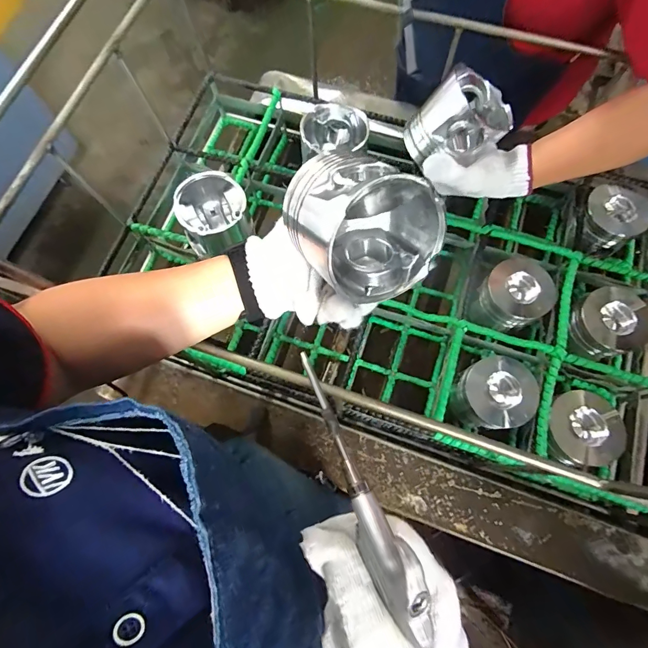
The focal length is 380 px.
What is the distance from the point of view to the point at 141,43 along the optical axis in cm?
160.8

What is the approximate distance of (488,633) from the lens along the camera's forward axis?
100.3 centimetres

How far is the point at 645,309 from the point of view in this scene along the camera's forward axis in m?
0.674

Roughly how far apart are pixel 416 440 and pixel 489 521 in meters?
0.139

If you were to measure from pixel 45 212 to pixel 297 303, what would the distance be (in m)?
1.664

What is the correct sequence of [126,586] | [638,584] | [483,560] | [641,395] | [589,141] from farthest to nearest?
[483,560], [641,395], [638,584], [589,141], [126,586]

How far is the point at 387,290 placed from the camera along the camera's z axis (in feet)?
0.954

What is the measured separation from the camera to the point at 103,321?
0.307 metres

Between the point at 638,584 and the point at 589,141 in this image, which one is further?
the point at 638,584

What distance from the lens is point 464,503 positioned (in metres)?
0.523

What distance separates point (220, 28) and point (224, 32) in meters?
0.020

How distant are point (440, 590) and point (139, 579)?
16.6 centimetres

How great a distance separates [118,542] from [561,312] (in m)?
0.571

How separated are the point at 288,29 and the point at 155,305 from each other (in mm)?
1888

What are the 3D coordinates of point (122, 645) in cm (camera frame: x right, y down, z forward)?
(-8.0, 12.7, 15.1)

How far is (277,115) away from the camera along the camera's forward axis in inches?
27.92

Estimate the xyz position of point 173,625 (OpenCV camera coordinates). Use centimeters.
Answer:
(-6.5, 13.0, 16.5)

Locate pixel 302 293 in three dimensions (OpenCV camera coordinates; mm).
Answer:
(-20, -28, 354)

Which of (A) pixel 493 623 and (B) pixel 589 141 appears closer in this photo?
(B) pixel 589 141

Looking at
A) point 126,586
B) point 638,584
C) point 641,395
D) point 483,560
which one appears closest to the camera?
point 126,586

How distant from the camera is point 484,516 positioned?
51.7cm

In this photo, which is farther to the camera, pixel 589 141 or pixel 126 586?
pixel 589 141

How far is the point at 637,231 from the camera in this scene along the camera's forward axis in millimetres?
564
